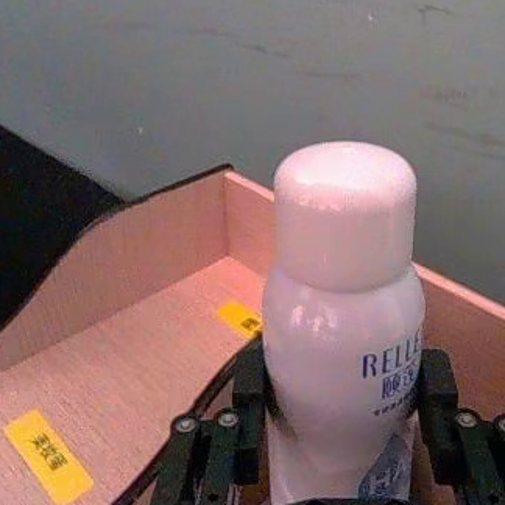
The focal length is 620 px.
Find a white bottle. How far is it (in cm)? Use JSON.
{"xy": [343, 300], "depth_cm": 13.2}
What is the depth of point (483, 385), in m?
0.245
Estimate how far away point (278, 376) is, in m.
0.145
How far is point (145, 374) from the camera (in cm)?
27.2
